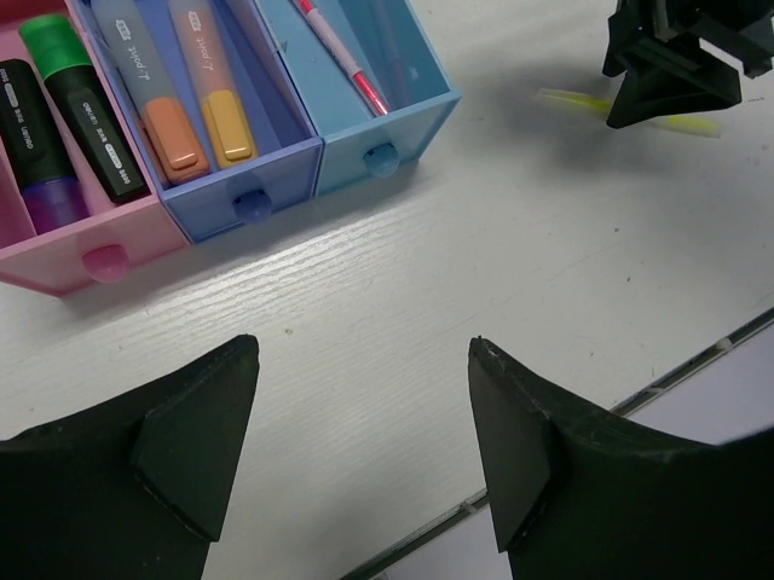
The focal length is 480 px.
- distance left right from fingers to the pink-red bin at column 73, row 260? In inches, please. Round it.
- Around 5 inches left.
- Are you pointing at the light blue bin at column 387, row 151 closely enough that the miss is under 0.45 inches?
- No.
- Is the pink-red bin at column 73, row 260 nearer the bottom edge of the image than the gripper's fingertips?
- No.
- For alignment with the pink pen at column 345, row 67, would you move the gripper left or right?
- Confirmed: left.
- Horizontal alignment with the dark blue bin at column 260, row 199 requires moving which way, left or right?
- Left!
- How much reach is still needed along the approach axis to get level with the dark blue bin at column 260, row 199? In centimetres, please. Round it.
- I'd say 10 centimetres.
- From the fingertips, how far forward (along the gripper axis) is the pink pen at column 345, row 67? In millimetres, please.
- 214 millimetres ahead.
